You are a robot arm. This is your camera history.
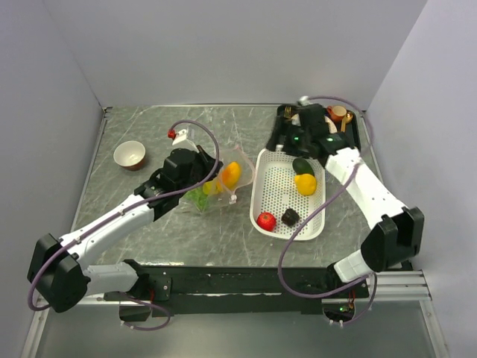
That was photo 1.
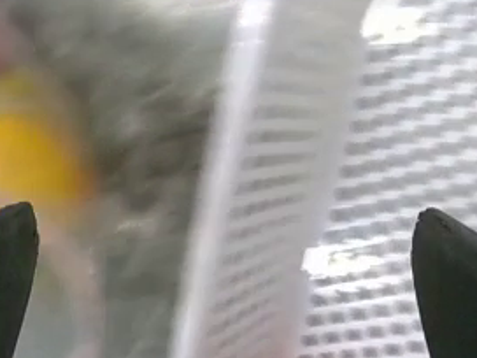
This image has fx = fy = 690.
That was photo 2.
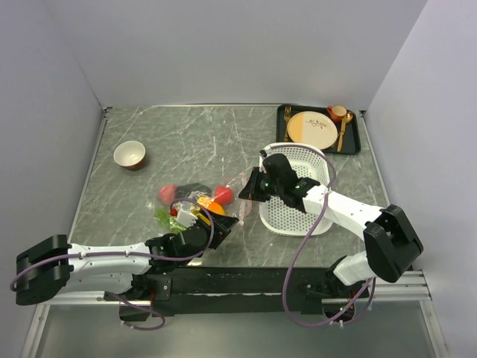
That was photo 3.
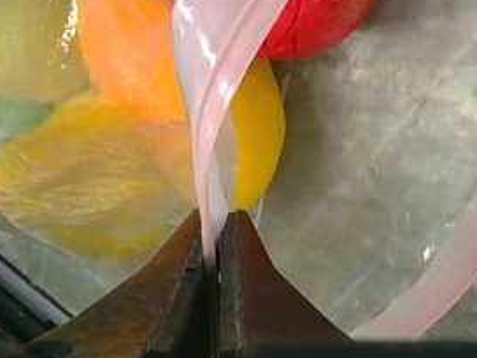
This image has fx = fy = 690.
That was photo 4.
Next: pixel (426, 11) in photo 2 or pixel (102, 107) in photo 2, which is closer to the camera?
Pixel (426, 11) in photo 2

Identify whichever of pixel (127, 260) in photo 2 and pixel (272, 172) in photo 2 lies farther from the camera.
Pixel (127, 260) in photo 2

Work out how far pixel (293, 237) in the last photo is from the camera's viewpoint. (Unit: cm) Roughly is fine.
Approx. 28 centimetres

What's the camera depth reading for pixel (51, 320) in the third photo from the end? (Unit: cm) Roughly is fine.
Approx. 45 centimetres

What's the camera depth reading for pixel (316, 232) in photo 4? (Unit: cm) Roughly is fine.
Approx. 28 centimetres

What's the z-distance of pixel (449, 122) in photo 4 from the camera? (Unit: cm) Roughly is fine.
Approx. 23 centimetres

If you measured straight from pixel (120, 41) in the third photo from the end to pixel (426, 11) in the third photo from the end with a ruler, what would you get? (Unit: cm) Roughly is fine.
Approx. 18 centimetres

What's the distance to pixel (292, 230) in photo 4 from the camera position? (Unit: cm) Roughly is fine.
Approx. 28 centimetres

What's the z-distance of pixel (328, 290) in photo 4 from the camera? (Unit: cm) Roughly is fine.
Approx. 28 centimetres

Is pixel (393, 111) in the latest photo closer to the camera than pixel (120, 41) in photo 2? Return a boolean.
True

